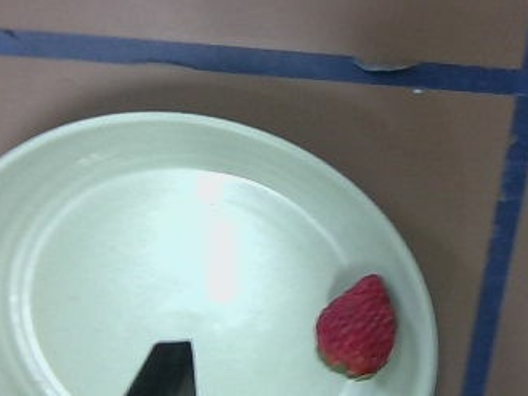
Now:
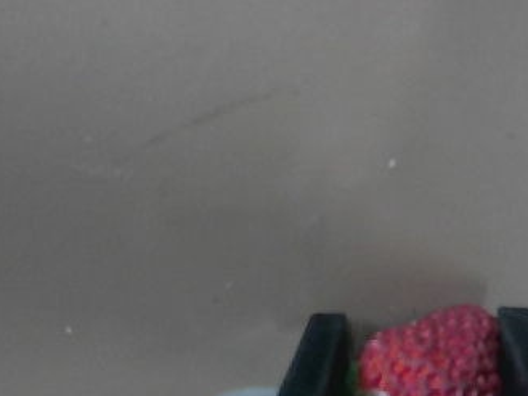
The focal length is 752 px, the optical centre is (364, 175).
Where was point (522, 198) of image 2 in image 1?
out of view
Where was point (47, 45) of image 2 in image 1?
out of view
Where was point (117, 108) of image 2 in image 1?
out of view
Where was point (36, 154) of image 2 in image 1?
out of view
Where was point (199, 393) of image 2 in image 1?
out of view
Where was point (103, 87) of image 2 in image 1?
out of view
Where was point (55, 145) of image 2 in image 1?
out of view
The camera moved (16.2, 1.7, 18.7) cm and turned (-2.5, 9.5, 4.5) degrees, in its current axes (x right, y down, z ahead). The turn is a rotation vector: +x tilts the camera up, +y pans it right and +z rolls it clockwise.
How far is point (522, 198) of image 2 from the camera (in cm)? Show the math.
In image 1: out of view, so can't triangulate
Depth ≈ 14.6 cm
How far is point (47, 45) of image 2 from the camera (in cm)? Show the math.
In image 1: out of view, so can't triangulate
Depth ≈ 12.1 cm
